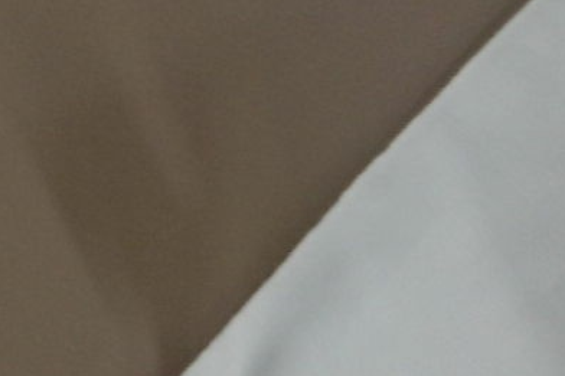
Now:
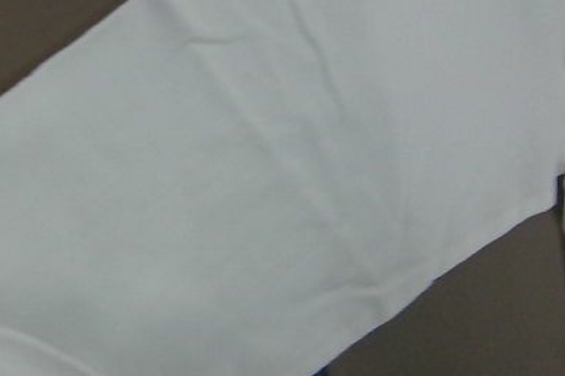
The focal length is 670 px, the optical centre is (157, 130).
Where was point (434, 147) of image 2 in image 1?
out of view
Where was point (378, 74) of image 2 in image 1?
out of view
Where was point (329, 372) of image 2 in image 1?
out of view
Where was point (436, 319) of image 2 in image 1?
out of view
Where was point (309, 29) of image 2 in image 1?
out of view
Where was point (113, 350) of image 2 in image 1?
out of view
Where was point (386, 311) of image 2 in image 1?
out of view
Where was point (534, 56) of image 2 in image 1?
out of view
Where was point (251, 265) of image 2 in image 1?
out of view
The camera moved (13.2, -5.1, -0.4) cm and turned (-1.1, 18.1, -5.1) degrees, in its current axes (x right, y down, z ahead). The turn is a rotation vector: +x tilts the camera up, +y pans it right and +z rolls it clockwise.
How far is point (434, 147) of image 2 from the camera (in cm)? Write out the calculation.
Same point in image 1: out of view, so can't triangulate
Depth by eye: about 32.3 cm
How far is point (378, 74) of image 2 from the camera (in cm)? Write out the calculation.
Same point in image 1: out of view, so can't triangulate
Depth by eye: about 30.7 cm
